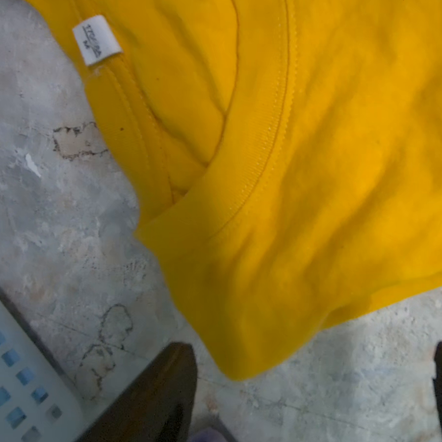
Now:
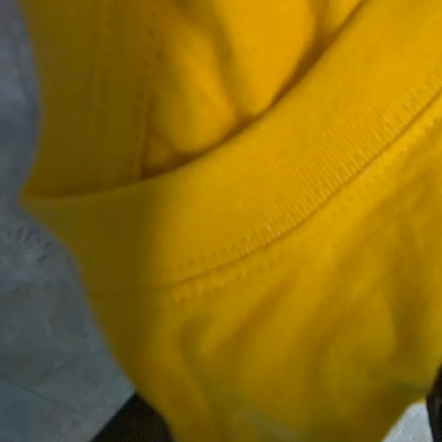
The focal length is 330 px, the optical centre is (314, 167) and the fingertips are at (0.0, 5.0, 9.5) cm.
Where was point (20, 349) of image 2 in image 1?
[145, 335]
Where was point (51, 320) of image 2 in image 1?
[156, 312]
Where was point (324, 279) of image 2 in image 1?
[270, 229]
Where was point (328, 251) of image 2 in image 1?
[267, 211]
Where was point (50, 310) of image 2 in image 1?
[154, 306]
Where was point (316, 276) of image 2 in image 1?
[264, 224]
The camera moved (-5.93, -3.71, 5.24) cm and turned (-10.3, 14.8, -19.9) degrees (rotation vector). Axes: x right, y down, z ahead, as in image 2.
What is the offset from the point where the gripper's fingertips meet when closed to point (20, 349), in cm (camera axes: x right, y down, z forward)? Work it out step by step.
Same point in image 1: (145, 335)
Lens distortion: small
Corrected for the turn = (145, 335) rotated by (10.3, -14.8, 19.9) degrees = (-13, 202)
Parallax in y = 202 − 349 = -147 px
Pixels from centre = 202 − 167 = 35 px
Depth = (focal length × move down − pixels from centre × move ahead) / parallax = (330 × (-3.71) − 35 × 5.24) / (-147) = (-1224.3 − 183.4) / (-147) = -1407.7 / (-147) = 9.6 cm
Right of the camera ≈ -8.6 cm
Down from the camera ≈ 4.9 cm
Offset = (right, down, depth) − fingertips = (-8.6, 4.9, 9.6) − (0.0, 5.0, 9.5) = (-8.6, -0.1, 0.1) cm
Between the fingers? no
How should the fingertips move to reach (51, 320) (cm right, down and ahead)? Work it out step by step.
Same point in image 1: (156, 312)
Lens distortion: small
Corrected for the turn = (156, 312) rotated by (10.3, -14.8, 19.9) degrees = (8, 182)
Parallax in y = 182 − 320 = -138 px
Pixels from centre = 182 − 167 = 15 px
Depth = (focal length × move down − pixels from centre × move ahead) / parallax = (330 × (-3.71) − 15 × 5.24) / (-138) = (-1224.3 − 78.6) / (-138) = -1302.9 / (-138) = 9.4 cm
Right of the camera ≈ -7.5 cm
Down from the camera ≈ 4.1 cm
Offset = (right, down, depth) − fingertips = (-7.5, 4.1, 9.4) − (0.0, 5.0, 9.5) = (-7.5, -0.9, -0.1) cm
Between the fingers? no
